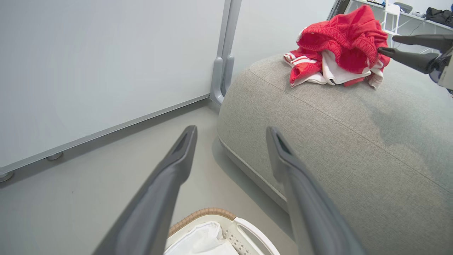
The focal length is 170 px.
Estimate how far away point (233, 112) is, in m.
0.429
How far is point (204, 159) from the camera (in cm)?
57.4
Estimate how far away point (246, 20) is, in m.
0.664
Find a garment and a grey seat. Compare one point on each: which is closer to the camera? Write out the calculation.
Garment: pixel (340, 41), depth ≈ 31.8 cm
Grey seat: pixel (368, 135), depth ≈ 28.0 cm
Comparison: 28.0 < 31.8
Answer: grey seat
